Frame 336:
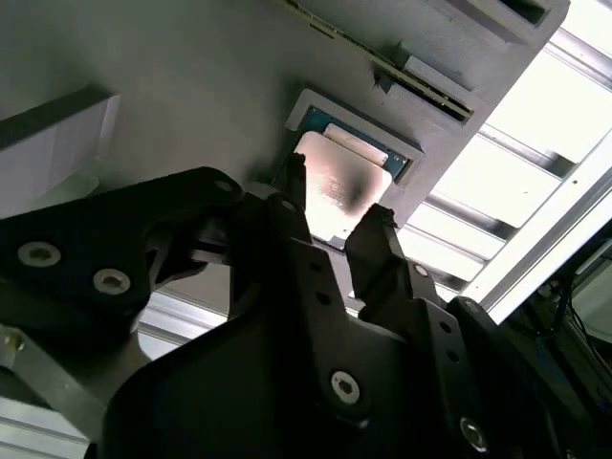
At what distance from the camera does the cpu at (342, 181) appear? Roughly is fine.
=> approx. 6 inches
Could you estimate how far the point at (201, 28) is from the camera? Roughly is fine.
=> approx. 6 inches
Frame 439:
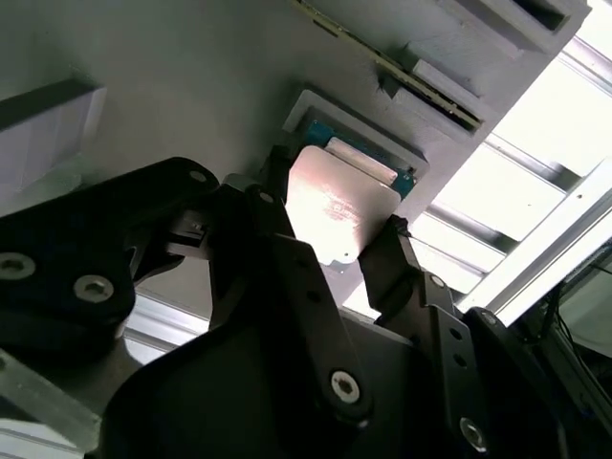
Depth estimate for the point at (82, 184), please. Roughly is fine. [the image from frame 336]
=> approx. 7 inches
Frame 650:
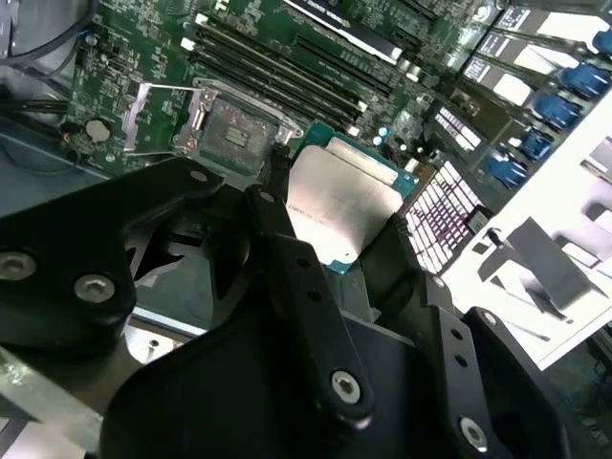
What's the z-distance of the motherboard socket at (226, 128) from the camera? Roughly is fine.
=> approx. 13 inches
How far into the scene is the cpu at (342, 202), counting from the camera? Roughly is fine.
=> approx. 6 inches
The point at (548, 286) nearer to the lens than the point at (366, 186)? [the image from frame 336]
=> no
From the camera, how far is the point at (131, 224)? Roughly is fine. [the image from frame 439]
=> approx. 3 inches
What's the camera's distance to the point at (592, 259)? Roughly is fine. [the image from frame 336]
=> approx. 36 inches
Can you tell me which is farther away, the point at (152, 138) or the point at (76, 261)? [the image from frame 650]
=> the point at (152, 138)
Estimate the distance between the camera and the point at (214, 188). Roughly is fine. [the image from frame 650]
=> approx. 4 inches
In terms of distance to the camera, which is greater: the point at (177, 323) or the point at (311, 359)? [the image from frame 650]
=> the point at (177, 323)
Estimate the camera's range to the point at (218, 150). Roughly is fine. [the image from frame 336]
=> approx. 7 inches
